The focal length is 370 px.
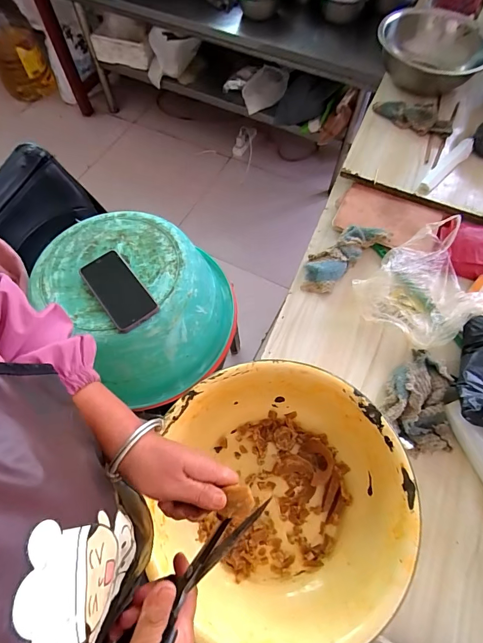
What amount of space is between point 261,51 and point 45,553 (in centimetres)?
162.3

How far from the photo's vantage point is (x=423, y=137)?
34.67 inches

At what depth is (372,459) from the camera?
0.525 metres

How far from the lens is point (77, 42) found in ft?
6.051

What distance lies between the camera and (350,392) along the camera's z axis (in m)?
0.517

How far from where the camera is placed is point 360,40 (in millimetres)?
1445

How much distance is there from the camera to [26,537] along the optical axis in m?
0.207

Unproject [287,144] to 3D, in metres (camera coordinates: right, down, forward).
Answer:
(0.231, -0.892, 1.882)

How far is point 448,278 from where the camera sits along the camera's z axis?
718mm

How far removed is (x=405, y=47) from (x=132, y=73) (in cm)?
135.1

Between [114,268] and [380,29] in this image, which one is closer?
[114,268]

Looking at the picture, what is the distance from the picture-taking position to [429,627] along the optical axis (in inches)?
19.15

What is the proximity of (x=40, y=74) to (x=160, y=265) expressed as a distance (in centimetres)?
199.5

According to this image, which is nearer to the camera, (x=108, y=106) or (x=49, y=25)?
(x=49, y=25)

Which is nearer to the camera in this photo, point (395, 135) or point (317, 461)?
point (317, 461)

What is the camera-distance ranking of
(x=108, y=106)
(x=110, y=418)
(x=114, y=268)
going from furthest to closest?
(x=108, y=106)
(x=114, y=268)
(x=110, y=418)

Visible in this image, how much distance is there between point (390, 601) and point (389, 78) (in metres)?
1.128

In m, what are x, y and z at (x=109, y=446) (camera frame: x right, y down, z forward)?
(-0.120, 0.114, 0.333)

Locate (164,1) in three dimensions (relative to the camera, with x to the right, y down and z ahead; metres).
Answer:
(-0.309, -1.274, 1.506)

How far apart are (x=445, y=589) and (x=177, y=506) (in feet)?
1.422

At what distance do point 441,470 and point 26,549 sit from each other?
1.904 feet

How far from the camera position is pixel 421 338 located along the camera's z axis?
2.089ft

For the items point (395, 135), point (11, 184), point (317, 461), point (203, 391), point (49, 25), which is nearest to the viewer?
point (203, 391)
